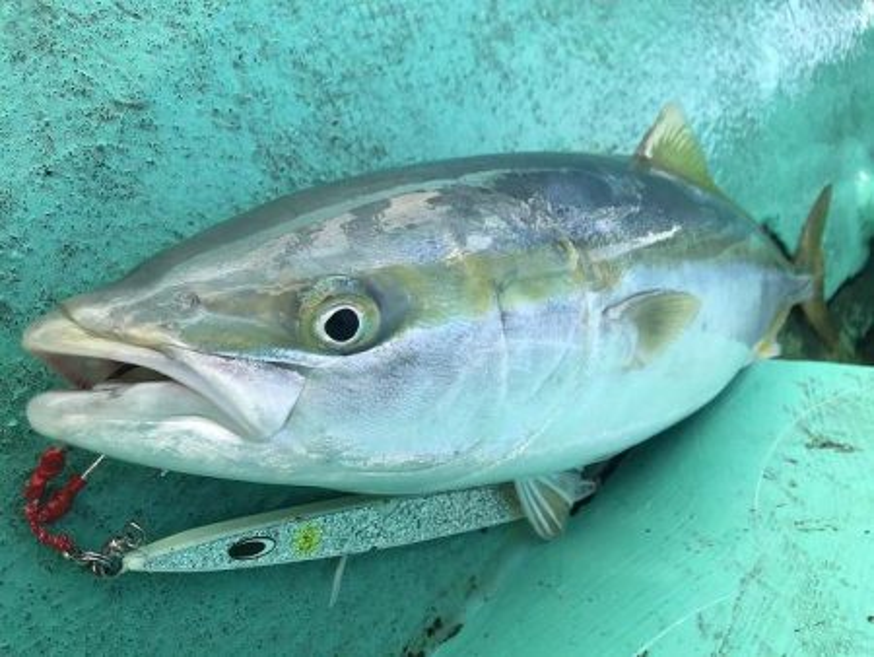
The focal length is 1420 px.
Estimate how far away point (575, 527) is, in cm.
54.7
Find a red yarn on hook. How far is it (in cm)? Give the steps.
Pixel: (55, 502)
Edges: (51, 448), (51, 547)
Size in the image = 547 - 448 = 99 px
Actual size ≈ 3.1 cm
Distance from the camera = focal length × actual size / size in the image = 1420 × 3.1 / 99 = 44.5 cm
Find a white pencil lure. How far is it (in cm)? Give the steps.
Pixel: (274, 525)
Edges: (37, 537), (593, 490)
Size in the image = √((593 - 37)² + (537 - 490)²) = 558 px
Actual size ≈ 18.8 cm
Distance from the camera = focal length × actual size / size in the image = 1420 × 18.8 / 558 = 47.8 cm
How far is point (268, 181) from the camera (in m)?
0.496
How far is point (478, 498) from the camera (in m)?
0.528
